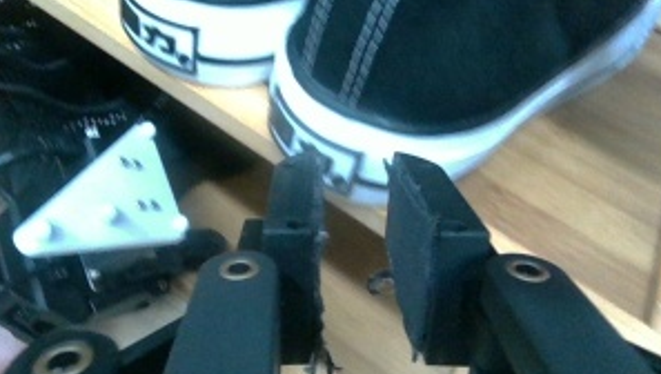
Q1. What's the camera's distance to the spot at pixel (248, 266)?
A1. about 73 mm

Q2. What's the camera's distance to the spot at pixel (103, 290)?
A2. about 213 mm

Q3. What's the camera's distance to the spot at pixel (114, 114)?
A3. about 252 mm

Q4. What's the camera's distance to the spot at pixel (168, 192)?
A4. about 208 mm

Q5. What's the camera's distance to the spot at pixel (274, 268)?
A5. about 73 mm

